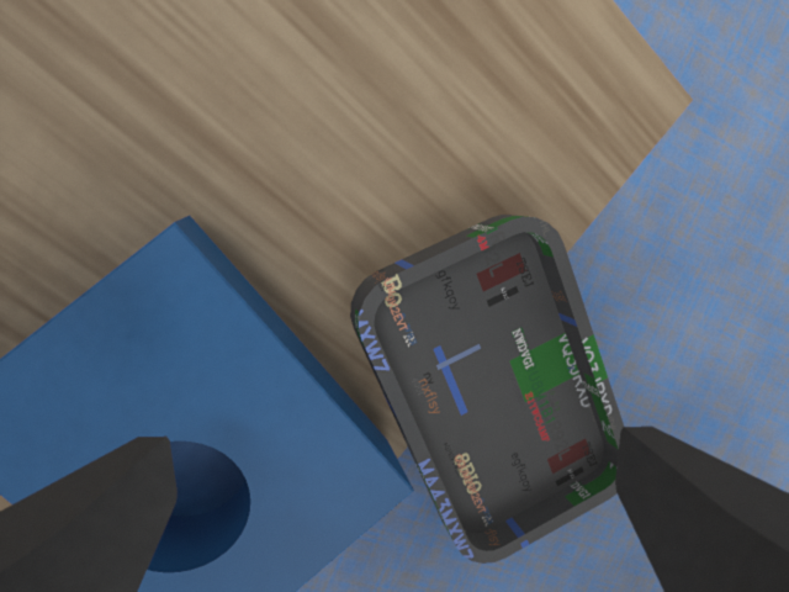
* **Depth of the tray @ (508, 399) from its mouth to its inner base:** 0.009 m
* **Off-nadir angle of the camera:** 18 deg
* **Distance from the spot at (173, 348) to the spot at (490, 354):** 0.086 m
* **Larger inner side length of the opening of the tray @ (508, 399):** 0.083 m
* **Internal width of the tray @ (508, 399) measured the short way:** 0.052 m
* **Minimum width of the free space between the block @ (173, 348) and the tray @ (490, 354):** 0.004 m
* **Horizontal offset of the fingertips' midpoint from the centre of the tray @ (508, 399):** 0.046 m
